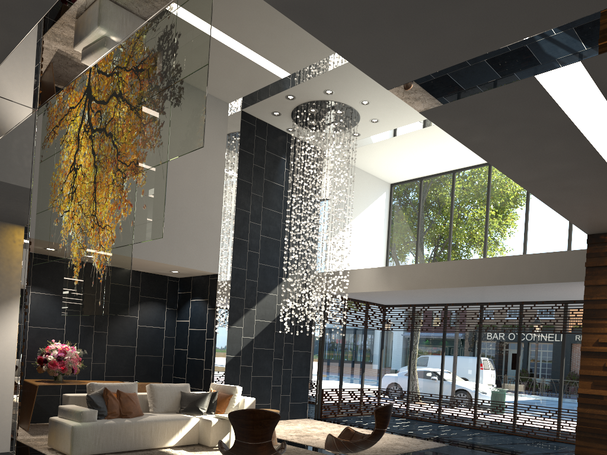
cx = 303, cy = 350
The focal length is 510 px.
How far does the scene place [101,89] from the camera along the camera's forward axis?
182 inches

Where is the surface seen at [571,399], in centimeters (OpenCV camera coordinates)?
(523, 97, 999)

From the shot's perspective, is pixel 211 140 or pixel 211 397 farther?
pixel 211 140

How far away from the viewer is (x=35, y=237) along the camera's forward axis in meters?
5.62

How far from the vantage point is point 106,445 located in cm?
638

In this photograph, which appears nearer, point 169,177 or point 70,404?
point 70,404

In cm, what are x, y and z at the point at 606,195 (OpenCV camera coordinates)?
(234, -119, 395)

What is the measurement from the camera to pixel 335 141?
1079 cm

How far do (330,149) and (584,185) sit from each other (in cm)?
824

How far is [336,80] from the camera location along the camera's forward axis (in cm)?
837

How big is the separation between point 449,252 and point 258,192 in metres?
4.76

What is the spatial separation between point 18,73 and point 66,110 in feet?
9.42

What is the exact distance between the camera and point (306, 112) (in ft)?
31.3

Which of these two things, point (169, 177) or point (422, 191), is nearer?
point (169, 177)

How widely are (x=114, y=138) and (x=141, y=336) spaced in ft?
18.9

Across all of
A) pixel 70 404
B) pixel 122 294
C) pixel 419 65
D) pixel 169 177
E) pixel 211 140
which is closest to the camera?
pixel 419 65

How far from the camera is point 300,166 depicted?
10.1 metres

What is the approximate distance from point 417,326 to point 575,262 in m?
4.75

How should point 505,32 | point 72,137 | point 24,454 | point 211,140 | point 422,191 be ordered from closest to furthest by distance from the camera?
point 505,32 → point 72,137 → point 24,454 → point 211,140 → point 422,191

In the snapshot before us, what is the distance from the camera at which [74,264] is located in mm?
4847

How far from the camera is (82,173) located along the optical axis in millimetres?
4830

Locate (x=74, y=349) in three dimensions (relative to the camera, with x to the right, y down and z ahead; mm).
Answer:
(-3635, -16, 8130)

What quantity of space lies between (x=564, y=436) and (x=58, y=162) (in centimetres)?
965
